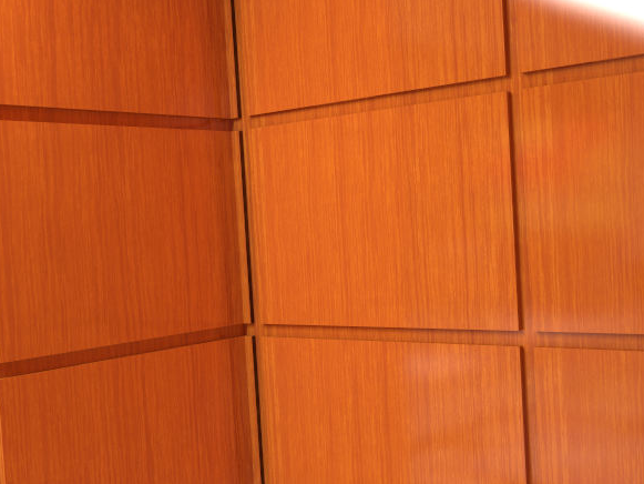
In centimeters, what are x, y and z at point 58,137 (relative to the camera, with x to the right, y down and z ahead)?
(-86, -34, 326)

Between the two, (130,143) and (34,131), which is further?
(130,143)

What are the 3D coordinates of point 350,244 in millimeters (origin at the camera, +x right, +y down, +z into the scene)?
(103, 10, 3494)

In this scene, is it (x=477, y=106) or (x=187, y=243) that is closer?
(x=477, y=106)

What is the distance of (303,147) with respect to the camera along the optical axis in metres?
3.62

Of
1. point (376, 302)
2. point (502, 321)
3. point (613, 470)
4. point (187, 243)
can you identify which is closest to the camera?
point (613, 470)

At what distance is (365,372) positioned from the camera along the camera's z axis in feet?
11.4

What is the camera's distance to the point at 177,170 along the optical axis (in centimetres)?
364

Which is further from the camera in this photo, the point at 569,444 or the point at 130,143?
the point at 130,143

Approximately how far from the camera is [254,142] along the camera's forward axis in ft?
12.4

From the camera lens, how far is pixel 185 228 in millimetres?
3658

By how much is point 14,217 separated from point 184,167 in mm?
734

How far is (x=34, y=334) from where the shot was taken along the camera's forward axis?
316 cm

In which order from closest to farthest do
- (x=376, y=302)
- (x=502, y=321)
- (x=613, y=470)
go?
(x=613, y=470) → (x=502, y=321) → (x=376, y=302)

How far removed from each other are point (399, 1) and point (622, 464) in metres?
1.65

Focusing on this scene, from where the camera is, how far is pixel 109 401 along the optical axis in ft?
11.1

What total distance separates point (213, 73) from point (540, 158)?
1400 mm

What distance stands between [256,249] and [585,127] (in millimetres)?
1424

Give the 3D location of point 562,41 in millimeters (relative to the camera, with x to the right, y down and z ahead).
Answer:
(719, -597, 2926)

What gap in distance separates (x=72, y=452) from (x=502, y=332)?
1463 millimetres

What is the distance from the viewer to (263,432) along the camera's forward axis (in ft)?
12.7

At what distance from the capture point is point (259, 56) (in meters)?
3.74

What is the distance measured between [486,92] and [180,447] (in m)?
1.68
